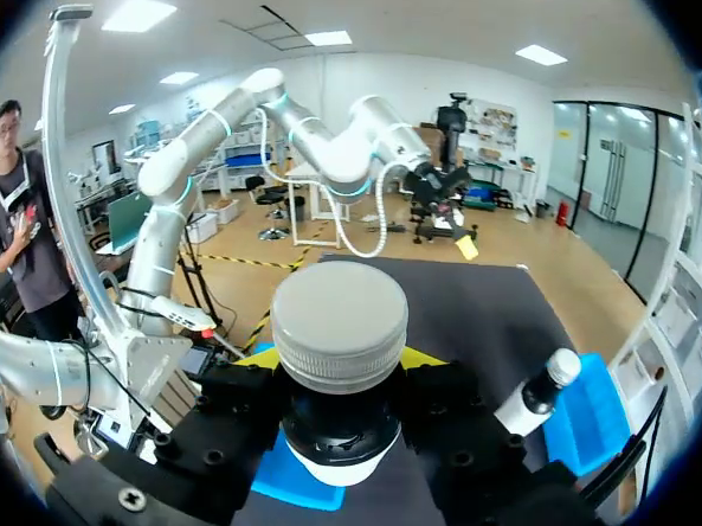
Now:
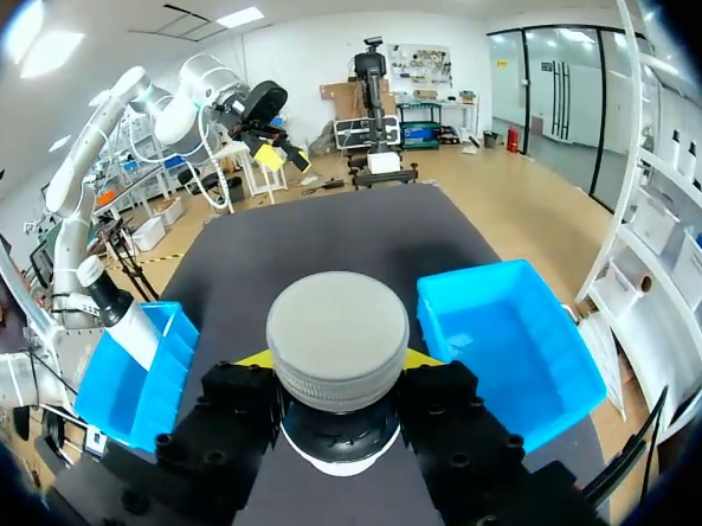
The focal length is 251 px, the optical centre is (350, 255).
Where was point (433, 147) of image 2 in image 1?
[489, 209]
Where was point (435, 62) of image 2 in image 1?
[503, 122]
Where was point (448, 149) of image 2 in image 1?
[502, 213]
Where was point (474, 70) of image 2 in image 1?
[537, 137]
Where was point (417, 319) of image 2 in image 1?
hidden
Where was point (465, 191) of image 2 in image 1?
[516, 260]
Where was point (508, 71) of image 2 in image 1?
[568, 143]
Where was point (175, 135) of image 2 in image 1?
[347, 176]
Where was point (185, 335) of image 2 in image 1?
hidden
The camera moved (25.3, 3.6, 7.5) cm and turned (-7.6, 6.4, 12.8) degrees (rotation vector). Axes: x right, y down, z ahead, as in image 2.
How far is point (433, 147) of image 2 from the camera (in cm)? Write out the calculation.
Match in image 1: (489, 209)
Lens distortion: too large to triangulate
Depth by eye ≈ 348.0 cm
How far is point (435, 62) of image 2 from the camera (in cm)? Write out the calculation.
Match in image 1: (503, 122)
Lens distortion: too large to triangulate
Depth by eye ≈ 311.2 cm
